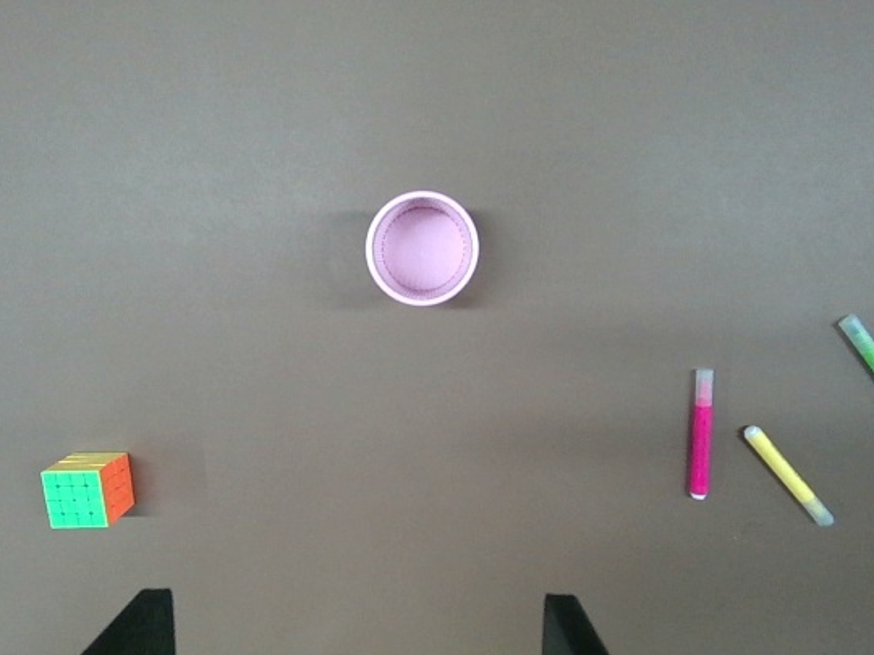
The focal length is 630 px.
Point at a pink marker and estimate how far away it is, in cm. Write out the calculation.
Position in the image: (701, 439)
Opposite edges: (698, 498), (703, 369)
Size in pixels = √((703 − 698)² + (498 − 369)²) = 129 px
Actual size ≈ 12.9 cm
Distance = focal length × actual size / size in pixels = 630 × 12.9 / 129 = 63.0 cm
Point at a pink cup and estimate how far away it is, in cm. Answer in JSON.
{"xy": [424, 246], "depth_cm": 59.0}
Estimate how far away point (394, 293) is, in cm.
51.0
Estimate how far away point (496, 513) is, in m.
0.651
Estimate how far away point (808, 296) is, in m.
0.585
